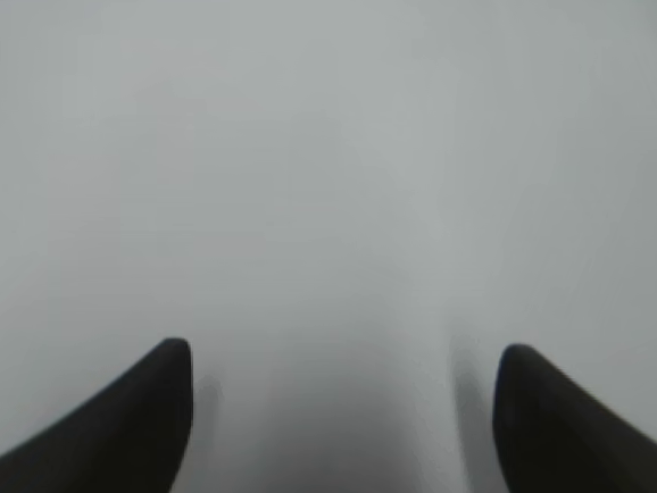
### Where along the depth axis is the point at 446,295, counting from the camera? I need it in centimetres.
16.4 cm

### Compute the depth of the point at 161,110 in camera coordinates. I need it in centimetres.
24.3 cm

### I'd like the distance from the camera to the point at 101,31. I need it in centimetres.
30.0 cm

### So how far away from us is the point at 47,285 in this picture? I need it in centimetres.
18.1 cm

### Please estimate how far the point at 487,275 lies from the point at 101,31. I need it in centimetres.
24.8 cm

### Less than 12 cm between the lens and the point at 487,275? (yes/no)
no

